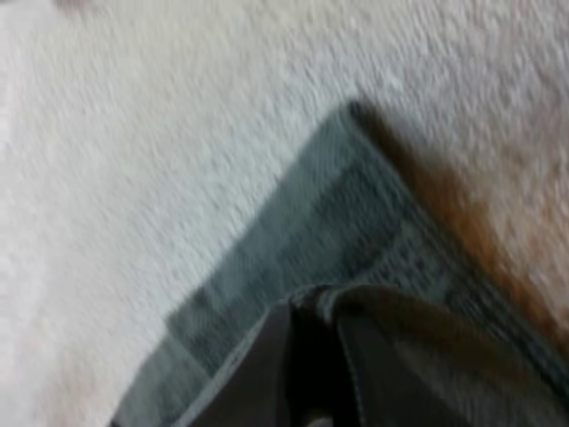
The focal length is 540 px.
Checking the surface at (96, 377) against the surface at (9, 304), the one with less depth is the surface at (96, 377).
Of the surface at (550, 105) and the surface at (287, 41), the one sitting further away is the surface at (287, 41).
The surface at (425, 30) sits 15 cm from the camera.
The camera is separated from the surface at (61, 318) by 37 cm.
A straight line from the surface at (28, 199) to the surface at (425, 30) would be 32 cm long.
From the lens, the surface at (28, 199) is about 38 cm away.
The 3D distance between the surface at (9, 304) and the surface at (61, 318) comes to 10 cm.
